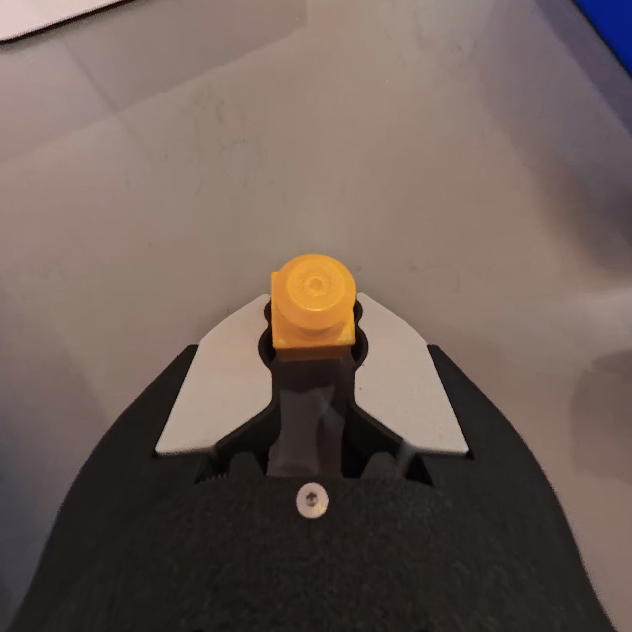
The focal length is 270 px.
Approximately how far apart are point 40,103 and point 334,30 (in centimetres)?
18.5

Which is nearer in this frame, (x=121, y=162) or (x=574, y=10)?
(x=121, y=162)

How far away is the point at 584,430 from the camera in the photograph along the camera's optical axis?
15.0 cm

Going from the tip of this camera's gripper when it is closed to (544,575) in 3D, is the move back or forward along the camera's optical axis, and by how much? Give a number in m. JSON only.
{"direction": "back", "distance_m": 0.100}

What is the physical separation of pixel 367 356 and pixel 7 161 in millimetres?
219

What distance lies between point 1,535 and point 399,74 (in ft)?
1.087

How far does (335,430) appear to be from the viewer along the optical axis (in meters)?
0.139

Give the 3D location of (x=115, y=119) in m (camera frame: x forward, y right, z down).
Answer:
(0.155, -0.117, -0.114)

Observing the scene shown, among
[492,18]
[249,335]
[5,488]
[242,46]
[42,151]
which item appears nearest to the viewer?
[249,335]

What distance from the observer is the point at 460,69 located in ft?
0.593

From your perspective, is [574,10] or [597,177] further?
[574,10]

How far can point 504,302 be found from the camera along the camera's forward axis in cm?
15.8

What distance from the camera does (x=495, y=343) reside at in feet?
0.504

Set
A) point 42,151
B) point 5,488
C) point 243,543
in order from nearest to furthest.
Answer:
point 243,543 → point 5,488 → point 42,151

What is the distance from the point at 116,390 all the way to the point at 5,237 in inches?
4.00

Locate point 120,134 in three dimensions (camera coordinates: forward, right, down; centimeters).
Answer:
(15.4, -11.3, -10.5)

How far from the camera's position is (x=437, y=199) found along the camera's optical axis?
16.5 cm

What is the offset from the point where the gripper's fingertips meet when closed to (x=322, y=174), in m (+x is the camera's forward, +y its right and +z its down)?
(0.018, 0.005, -0.077)

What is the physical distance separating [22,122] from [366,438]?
9.51 inches

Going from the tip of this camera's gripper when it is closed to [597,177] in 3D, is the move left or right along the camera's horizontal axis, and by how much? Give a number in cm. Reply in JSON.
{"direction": "right", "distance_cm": 18.9}

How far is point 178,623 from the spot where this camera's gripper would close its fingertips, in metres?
0.120

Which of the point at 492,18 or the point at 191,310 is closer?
the point at 191,310

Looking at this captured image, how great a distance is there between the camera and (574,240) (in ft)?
0.551

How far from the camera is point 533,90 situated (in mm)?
183

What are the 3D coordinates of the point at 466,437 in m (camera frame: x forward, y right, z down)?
(0.064, 0.036, 0.029)

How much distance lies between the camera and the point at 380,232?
158 mm

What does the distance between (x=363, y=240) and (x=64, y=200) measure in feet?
0.549
